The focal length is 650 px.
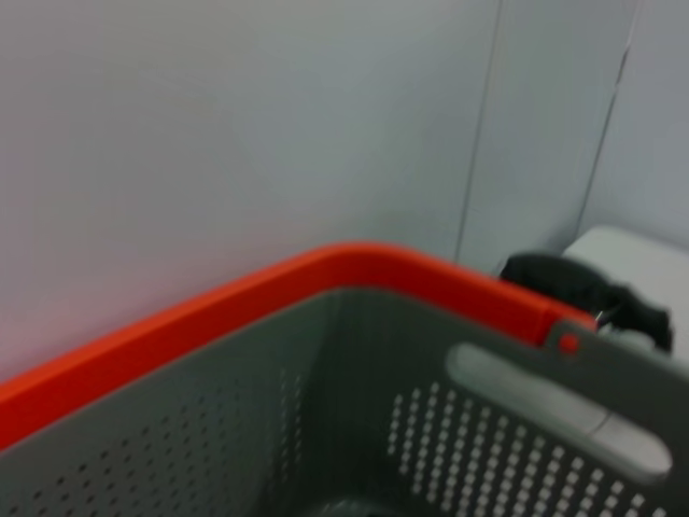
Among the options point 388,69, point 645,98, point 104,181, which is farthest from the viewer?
point 645,98

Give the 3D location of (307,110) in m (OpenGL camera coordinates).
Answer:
(-0.015, 0.075, -0.324)

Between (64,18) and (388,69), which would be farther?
(388,69)

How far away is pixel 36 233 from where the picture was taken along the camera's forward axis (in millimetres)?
234

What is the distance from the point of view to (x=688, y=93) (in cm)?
72.5

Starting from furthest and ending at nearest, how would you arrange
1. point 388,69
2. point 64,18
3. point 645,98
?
point 645,98 > point 388,69 > point 64,18

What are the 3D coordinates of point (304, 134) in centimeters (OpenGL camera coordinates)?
(-1.7, 6.5, -32.9)

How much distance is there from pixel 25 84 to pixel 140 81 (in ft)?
0.14

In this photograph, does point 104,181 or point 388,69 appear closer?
point 104,181

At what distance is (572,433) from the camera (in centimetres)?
32.6

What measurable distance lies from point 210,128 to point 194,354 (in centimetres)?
10.2

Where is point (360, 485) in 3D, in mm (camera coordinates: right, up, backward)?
(14, -143, -423)

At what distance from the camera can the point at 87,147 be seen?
0.24 meters

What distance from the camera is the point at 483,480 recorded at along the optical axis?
1.209ft

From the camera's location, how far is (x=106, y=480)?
29.1 cm

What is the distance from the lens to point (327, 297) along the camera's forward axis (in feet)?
1.16

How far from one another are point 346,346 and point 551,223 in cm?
44.1

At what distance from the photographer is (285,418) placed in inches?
14.63

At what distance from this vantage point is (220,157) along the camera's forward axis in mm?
290

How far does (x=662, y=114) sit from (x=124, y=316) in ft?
2.23

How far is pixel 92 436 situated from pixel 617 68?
680 millimetres

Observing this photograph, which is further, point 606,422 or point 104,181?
point 606,422

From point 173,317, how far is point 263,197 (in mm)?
75
